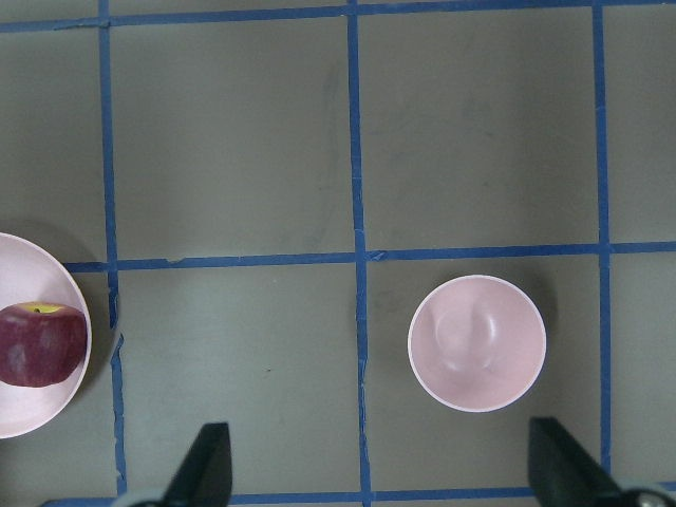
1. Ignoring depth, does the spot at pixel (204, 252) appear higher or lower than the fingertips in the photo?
Higher
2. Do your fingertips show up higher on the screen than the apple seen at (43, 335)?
No
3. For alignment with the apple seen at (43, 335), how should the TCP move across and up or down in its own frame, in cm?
26.1 cm left, 3.5 cm down
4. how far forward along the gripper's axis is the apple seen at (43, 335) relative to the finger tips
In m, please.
Approximately 0.242 m
